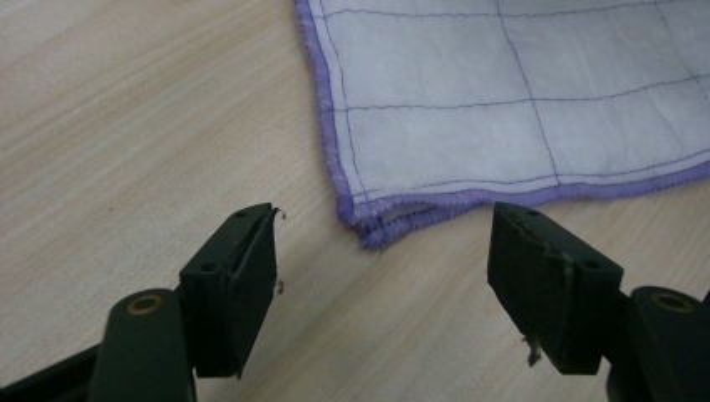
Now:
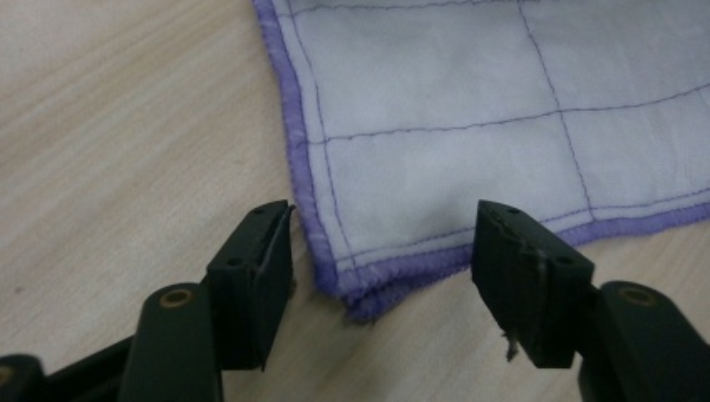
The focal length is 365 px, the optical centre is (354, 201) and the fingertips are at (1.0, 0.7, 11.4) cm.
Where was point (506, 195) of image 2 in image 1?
[488, 159]
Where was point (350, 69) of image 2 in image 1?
[368, 59]
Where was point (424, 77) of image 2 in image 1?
[424, 68]
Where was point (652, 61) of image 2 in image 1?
[608, 65]
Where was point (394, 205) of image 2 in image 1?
[399, 159]
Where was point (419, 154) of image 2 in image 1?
[419, 124]
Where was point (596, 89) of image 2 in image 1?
[562, 85]
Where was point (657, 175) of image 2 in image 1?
[611, 152]
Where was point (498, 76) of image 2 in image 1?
[482, 70]
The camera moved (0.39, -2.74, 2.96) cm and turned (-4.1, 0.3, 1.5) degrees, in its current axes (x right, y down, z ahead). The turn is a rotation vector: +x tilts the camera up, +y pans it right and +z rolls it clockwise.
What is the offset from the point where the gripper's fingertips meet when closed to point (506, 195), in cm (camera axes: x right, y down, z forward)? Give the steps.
Match in image 1: (488, 159)
Lens distortion: small
Without the rotation = (488, 159) rotated by (4.1, -0.3, -1.5) degrees = (486, 129)
Disparity in y = 129 − 195 = -66 px
Pixels from centre = 129 − 201 = -72 px
Depth = (focal length × move down − pixels from centre × move ahead) ÷ disparity = (365 × (-2.74) − (-72) × 2.96) ÷ (-66) = (-1000.1 − (-213.12)) ÷ (-66) = -786.98 ÷ (-66) = 11.9 cm
Right of the camera = (x − centre x) × depth ÷ focal length = (506 − 354) × 11.9 ÷ 365 = 5.0 cm
Down from the camera = (y − centre y) × depth ÷ focal length = (195 − 201) × 11.9 ÷ 365 = -0.2 cm
From the fingertips = (right, down, depth) − fingertips = (5.0, -0.2, 11.9) − (1.0, 0.7, 11.4) = (4.0, -0.9, 0.5) cm
Between the fingers? maybe
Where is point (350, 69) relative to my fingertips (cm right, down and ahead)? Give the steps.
Match in image 1: (368, 59)
Lens distortion: small
Without the rotation = (368, 59) rotated by (4.1, -0.3, -1.5) degrees = (362, 28)
Disparity in y = 28 − 69 = -41 px
Pixels from centre = 28 − 201 = -173 px
Depth = (focal length × move down − pixels from centre × move ahead) ÷ disparity = (365 × (-2.74) − (-173) × 2.96) ÷ (-41) = (-1000.1 − (-512.08)) ÷ (-41) = -488.02 ÷ (-41) = 11.9 cm
Right of the camera = (x − centre x) × depth ÷ focal length = (350 − 354) × 11.9 ÷ 365 = -0.1 cm
Down from the camera = (y − centre y) × depth ÷ focal length = (69 − 201) × 11.9 ÷ 365 = -4.3 cm
From the fingertips = (right, down, depth) − fingertips = (-0.1, -4.3, 11.9) − (1.0, 0.7, 11.4) = (-1.1, -5.0, 0.5) cm
Between the fingers? no
